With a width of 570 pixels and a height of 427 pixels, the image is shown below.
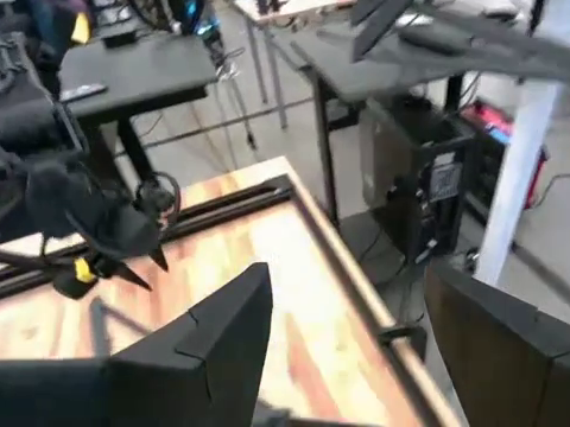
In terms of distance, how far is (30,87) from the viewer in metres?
0.48

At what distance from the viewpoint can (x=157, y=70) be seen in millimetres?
1115

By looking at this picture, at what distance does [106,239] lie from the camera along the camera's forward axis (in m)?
0.47

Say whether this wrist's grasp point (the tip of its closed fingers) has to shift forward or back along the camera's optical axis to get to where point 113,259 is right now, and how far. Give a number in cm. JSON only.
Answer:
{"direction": "forward", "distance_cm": 40.2}

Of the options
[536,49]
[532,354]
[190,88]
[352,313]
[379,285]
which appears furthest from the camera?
[379,285]

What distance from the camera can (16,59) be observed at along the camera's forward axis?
507 millimetres

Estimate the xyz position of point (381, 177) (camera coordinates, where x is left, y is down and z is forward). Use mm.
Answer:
(-400, -149, 1553)

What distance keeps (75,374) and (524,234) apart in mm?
2051

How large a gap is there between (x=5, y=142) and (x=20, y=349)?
1.472 ft

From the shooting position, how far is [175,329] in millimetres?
68

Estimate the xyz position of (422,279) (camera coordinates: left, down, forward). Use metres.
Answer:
(-0.575, 0.276, 1.566)

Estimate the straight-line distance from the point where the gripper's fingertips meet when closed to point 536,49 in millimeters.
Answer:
372

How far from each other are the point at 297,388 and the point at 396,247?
116.2cm

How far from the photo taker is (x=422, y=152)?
120.5 cm

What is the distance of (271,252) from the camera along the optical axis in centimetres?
78.7

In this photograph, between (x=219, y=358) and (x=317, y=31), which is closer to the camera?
(x=219, y=358)

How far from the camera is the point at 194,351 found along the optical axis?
6.0 centimetres

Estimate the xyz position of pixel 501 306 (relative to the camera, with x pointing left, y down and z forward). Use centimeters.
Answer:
(-4.3, 1.9, 7.3)

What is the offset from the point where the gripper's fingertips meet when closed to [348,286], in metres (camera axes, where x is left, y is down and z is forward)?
(-0.096, 0.113, 0.576)

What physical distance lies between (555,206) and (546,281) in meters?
0.52

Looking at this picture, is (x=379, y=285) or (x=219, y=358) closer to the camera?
(x=219, y=358)

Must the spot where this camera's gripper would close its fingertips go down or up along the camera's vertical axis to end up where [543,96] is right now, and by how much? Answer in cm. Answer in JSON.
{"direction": "up", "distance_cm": 14.2}

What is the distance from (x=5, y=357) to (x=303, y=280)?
533mm

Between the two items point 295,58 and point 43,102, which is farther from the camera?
point 295,58

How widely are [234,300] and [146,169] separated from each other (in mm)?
1674

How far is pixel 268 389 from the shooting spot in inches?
22.59

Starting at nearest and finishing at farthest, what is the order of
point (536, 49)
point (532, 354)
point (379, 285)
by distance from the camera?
point (532, 354) < point (536, 49) < point (379, 285)
